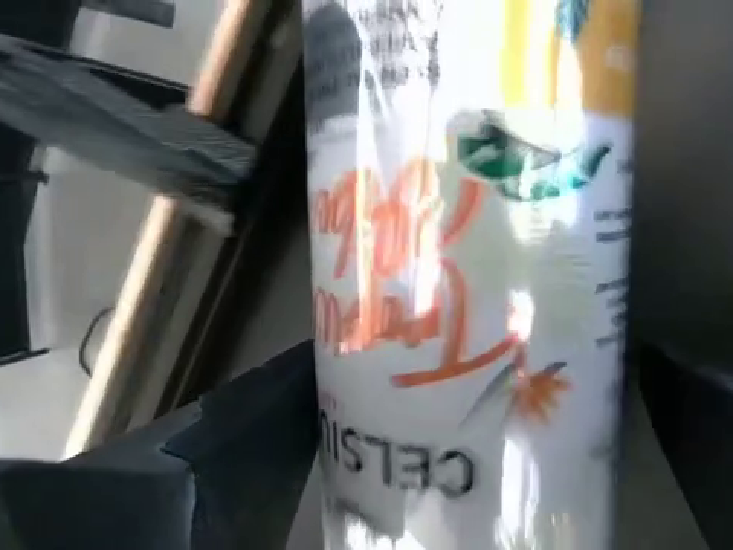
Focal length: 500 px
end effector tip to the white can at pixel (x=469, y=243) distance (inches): 2
